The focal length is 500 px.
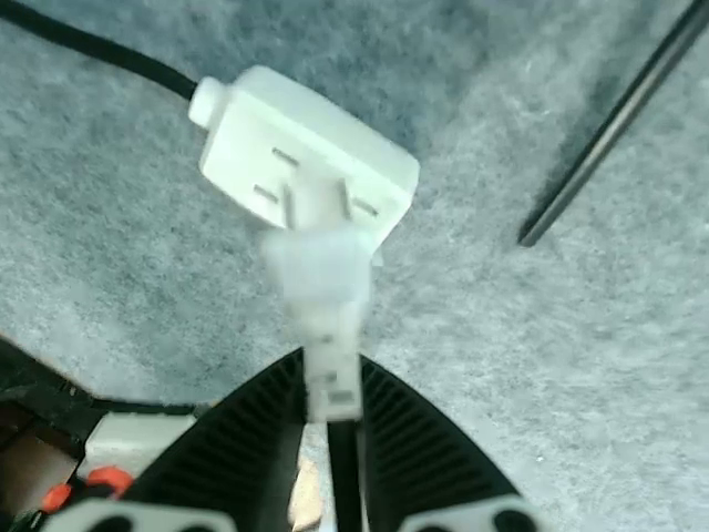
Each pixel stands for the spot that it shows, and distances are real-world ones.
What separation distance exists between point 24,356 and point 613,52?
10.04 inches

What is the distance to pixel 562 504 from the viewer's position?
22.6 cm

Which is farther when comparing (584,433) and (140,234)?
(584,433)

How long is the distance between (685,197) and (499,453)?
130 millimetres

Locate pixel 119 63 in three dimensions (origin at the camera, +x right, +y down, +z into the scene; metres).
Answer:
(-0.061, -0.050, 0.124)

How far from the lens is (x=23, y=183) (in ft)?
0.526

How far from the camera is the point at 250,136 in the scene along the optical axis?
0.373 ft

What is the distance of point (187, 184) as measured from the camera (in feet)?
0.488

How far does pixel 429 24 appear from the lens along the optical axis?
10.9cm

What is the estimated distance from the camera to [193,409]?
228mm

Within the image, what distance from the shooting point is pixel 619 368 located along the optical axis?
16.3cm

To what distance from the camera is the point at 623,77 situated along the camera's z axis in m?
0.108

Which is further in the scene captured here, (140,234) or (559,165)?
(140,234)

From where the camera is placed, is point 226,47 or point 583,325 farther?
point 583,325

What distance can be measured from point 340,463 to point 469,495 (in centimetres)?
3.4

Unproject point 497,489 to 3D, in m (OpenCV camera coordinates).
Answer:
(0.021, 0.036, 0.082)

